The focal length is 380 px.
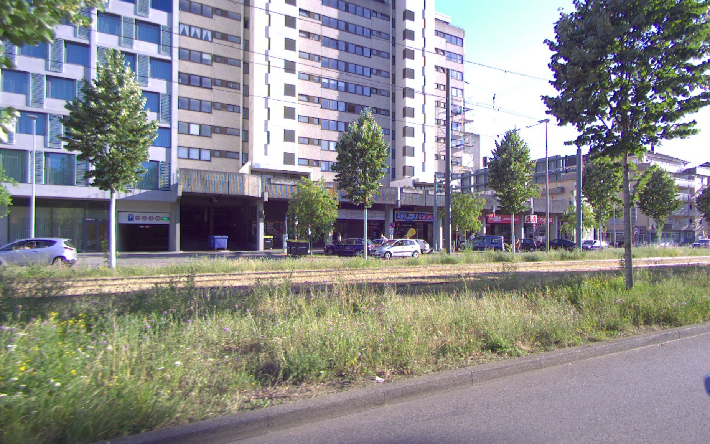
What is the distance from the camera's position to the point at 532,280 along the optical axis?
9.04 m

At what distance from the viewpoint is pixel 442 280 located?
931 cm

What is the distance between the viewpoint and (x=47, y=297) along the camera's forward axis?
5623mm

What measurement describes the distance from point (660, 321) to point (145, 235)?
178 feet

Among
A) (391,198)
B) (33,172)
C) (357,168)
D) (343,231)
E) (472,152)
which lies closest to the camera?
(357,168)

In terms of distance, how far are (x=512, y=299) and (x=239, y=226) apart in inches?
1658

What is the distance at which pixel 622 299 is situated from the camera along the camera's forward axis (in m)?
6.52

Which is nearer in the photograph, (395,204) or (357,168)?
(357,168)

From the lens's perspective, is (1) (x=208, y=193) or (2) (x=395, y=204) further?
(2) (x=395, y=204)

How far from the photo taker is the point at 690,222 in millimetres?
76894

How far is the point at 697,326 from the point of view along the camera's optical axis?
19.2 ft

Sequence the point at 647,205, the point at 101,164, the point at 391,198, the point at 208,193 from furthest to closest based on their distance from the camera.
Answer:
the point at 391,198 → the point at 208,193 → the point at 647,205 → the point at 101,164

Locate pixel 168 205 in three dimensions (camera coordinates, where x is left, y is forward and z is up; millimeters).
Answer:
(16785, 34162, 1438)

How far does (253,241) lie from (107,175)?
24.7m

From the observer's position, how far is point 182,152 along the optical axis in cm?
4394

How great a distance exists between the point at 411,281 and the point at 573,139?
4.57 meters

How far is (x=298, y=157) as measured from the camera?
50.4 meters

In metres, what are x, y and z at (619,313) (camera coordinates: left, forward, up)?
(-4.19, 5.95, -1.39)

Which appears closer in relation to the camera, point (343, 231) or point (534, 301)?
point (534, 301)

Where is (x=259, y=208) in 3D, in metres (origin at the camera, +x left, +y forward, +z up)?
(8.89, 35.28, 1.22)

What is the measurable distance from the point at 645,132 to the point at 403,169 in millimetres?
48007

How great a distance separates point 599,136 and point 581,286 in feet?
9.73

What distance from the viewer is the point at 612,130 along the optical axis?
8365 millimetres
